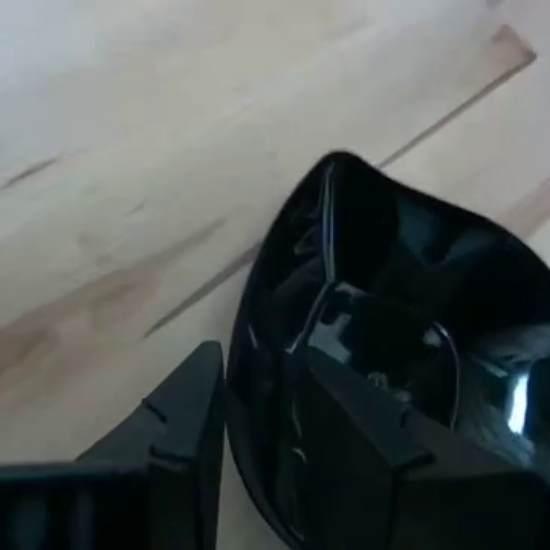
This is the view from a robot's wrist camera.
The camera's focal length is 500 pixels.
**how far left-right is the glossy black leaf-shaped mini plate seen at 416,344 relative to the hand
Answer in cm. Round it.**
Right: 4 cm

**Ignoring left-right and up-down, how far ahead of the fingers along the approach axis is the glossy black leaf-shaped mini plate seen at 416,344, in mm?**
10 mm

